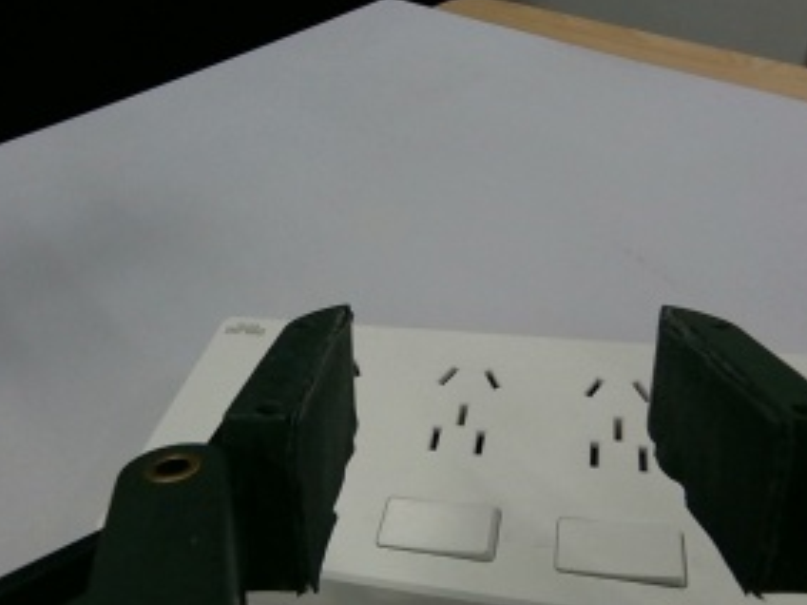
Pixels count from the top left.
> With an aperture of 30 millimetres, is the gripper wide enough for the switch at (440, 529)? Reply YES or NO.
YES
> the spot where the power strip at (520, 537) is: what camera-relative move (left/right, up/down, forward/back) gets the switch at (440, 529) there?
right 19 millimetres, down 1 millimetre, back 3 millimetres
